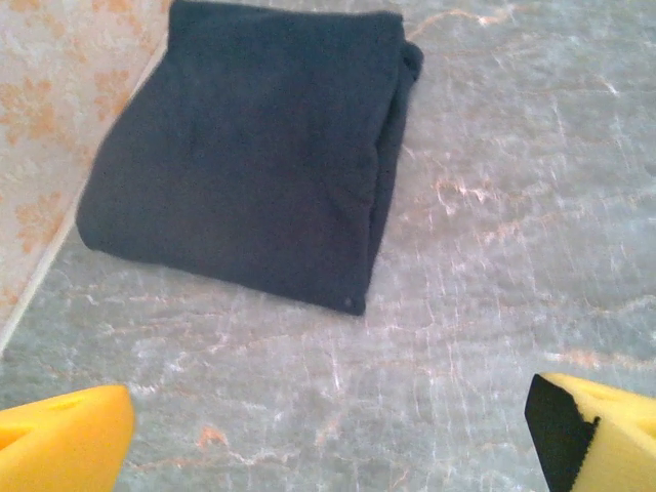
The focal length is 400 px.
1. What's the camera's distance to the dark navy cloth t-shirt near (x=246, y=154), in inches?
11.8 in.
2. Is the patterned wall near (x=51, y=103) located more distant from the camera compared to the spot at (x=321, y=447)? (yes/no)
Yes.
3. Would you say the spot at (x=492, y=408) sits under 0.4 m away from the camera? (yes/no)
Yes.
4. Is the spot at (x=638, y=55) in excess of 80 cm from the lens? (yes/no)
No.
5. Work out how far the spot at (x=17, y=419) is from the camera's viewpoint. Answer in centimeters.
7.4 cm.
